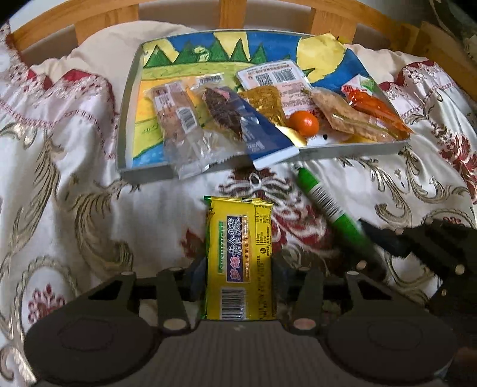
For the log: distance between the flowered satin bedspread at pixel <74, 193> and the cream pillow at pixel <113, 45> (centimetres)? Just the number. 26.0
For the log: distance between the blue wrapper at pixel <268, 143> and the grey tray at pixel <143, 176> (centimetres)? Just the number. 12.2
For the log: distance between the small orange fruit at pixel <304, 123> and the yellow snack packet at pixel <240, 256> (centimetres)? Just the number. 15.2
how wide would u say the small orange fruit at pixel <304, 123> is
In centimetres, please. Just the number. 3.5
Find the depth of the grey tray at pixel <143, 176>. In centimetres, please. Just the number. 19.8
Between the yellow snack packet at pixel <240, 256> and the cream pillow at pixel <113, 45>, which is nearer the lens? yellow snack packet
